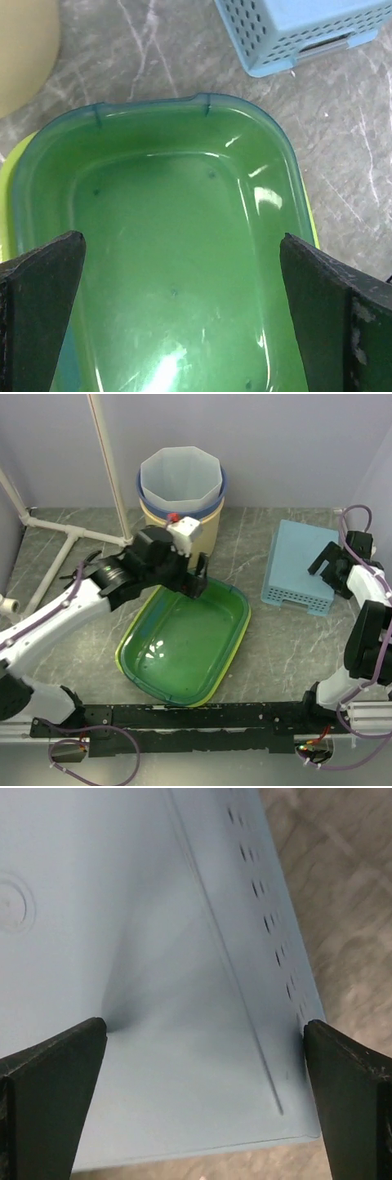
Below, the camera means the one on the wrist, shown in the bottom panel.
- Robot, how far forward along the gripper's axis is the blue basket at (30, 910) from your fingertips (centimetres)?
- ~3.1 centimetres
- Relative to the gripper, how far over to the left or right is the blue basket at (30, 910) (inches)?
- 2.8 inches left
